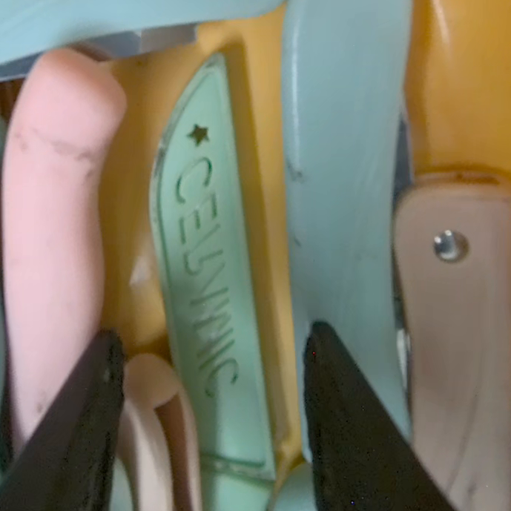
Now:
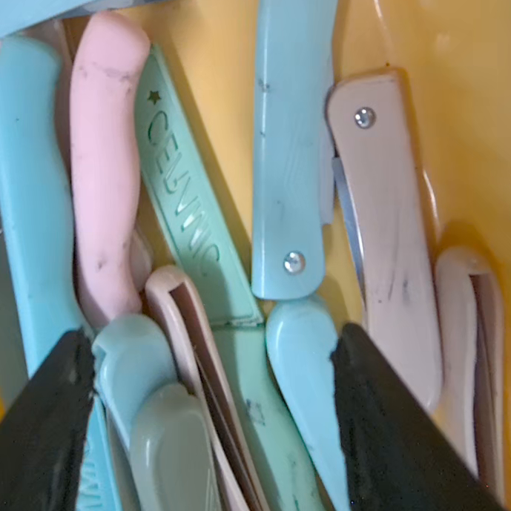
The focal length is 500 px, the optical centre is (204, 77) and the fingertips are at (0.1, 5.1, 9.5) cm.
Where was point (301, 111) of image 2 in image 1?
[357, 211]
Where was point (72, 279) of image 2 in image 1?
out of view
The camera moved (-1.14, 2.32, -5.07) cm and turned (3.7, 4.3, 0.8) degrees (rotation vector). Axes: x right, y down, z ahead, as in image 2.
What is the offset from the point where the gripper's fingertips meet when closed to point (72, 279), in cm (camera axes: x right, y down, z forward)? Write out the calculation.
Match in image 1: out of view, so can't triangulate
Estimated depth ≈ 13.9 cm
Right of the camera ≈ -3.7 cm
Down from the camera ≈ 5.2 cm
Offset = (right, down, depth) − fingertips = (-3.7, 5.2, 13.9) − (0.1, 5.1, 9.5) = (-3.8, 0.1, 4.4) cm
Between the fingers? no
